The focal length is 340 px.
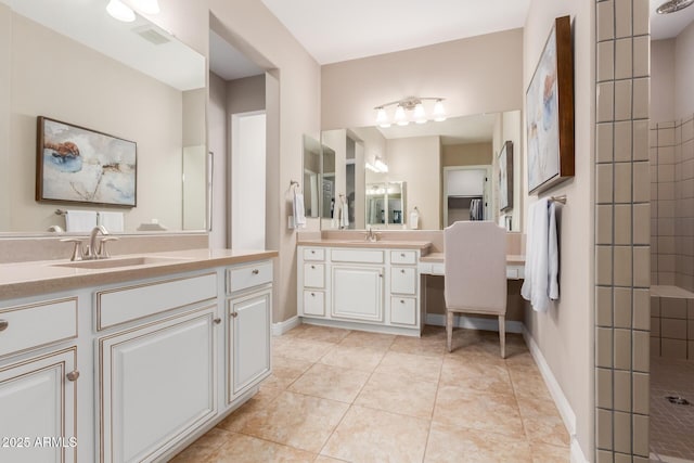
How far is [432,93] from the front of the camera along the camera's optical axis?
3.34m

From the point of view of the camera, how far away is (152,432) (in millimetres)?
1195

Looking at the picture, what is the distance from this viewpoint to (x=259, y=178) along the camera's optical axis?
169 inches

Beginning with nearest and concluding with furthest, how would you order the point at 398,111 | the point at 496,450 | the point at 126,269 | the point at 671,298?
1. the point at 126,269
2. the point at 496,450
3. the point at 671,298
4. the point at 398,111

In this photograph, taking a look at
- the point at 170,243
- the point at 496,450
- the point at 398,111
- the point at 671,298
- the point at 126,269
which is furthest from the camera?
the point at 398,111

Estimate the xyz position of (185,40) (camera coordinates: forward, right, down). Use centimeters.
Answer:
(197, -94, -111)

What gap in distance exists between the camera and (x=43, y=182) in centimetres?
138

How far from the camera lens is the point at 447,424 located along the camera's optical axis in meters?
1.65

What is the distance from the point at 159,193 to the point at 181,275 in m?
0.75

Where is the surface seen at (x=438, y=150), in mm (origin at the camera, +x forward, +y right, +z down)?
(3379, 915, -812)

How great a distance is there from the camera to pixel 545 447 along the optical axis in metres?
1.49

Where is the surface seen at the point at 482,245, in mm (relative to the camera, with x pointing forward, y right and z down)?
(2531, 1010, 105)

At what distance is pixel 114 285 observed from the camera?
1.08 m

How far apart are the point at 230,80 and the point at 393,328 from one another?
10.8 ft

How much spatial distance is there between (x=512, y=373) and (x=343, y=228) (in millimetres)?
2080

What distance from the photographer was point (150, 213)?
181 cm

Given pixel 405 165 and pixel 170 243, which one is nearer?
pixel 170 243

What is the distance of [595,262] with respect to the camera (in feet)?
3.92

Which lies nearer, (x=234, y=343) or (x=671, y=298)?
(x=234, y=343)

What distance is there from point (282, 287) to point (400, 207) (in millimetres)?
1424

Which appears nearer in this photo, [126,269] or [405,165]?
[126,269]

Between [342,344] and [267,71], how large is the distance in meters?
2.45

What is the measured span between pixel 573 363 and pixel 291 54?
3.18m
